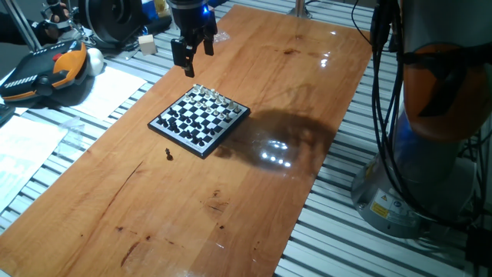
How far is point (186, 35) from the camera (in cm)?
73.9
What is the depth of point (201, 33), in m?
0.780
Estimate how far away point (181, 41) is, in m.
0.723
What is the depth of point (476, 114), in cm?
48.3
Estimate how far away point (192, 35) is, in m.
0.753
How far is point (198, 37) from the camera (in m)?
0.761
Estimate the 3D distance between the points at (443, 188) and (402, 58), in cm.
29.7
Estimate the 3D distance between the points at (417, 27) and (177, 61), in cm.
47.1
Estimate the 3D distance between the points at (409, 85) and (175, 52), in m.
0.460
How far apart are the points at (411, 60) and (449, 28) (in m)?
0.061
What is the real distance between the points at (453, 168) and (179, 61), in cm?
58.1
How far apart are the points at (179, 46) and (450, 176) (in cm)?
58.2
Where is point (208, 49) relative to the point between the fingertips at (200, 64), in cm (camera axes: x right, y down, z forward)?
1.9, -3.8, 1.4
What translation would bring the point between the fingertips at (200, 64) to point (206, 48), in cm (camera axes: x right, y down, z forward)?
1.3, -4.2, 1.4
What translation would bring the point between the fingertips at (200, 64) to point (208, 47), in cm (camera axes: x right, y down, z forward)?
1.9, -4.3, 0.9
